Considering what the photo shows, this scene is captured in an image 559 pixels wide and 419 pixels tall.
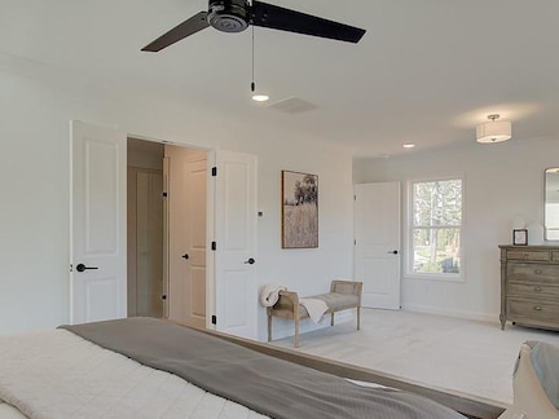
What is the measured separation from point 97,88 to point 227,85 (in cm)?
107

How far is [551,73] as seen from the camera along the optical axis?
3.31 meters

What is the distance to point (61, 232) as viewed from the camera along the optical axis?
3415mm

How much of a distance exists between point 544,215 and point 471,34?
12.2 ft

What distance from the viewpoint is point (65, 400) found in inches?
49.1

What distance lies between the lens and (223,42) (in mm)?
2882

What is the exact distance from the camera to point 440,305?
6286 mm

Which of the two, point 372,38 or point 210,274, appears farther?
point 210,274

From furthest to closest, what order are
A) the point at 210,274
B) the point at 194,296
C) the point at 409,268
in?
the point at 409,268
the point at 194,296
the point at 210,274

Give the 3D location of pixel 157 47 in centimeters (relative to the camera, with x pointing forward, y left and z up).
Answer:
(238, 65, 86)

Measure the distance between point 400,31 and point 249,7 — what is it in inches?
49.7

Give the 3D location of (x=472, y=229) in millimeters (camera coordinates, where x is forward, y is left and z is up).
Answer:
(6062, -2854, -304)

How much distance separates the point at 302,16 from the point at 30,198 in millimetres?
2532

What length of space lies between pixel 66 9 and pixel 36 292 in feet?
6.54

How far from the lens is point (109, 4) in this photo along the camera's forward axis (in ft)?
8.29

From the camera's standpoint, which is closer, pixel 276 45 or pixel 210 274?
pixel 276 45

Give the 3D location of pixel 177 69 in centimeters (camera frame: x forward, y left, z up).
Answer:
(338, 77, 106)

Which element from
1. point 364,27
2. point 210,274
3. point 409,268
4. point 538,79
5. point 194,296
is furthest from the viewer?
point 409,268

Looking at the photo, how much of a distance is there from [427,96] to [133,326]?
10.4 ft

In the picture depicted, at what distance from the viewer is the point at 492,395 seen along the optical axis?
2.99 metres

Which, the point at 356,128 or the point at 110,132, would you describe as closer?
the point at 110,132

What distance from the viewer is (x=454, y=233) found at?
20.8 feet

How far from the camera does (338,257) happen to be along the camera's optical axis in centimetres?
591
